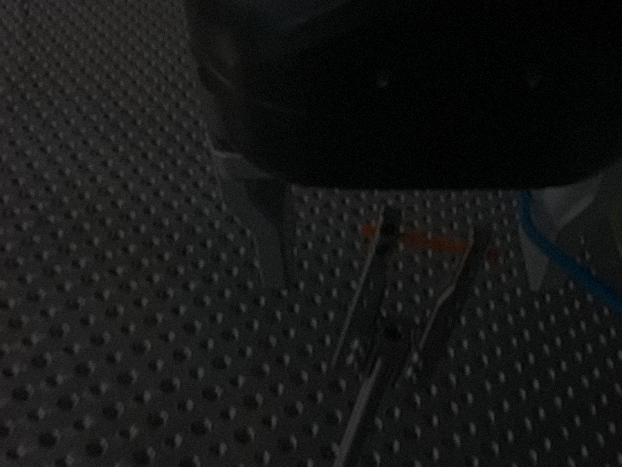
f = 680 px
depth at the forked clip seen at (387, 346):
8 inches
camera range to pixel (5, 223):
16 inches
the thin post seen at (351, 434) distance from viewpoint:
9 inches
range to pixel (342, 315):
15 inches
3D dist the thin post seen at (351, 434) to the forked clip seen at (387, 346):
2 inches
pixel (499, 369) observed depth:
15 inches
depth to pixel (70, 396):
13 inches
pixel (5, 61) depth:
22 inches
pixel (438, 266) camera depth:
18 inches
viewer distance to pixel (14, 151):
18 inches
